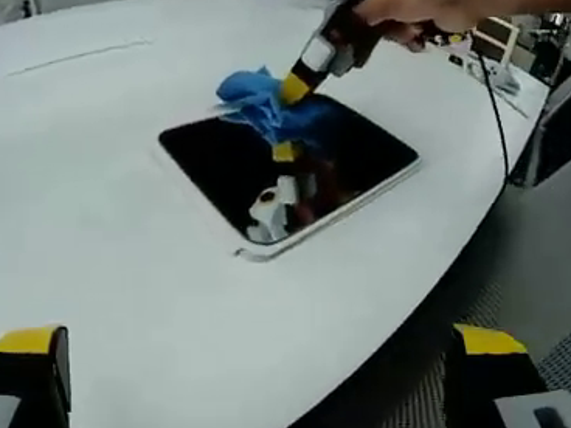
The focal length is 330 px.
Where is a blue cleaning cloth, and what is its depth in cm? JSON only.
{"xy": [252, 93], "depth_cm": 34.1}
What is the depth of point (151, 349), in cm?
16.7
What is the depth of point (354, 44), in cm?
26.0
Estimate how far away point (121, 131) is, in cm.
32.1
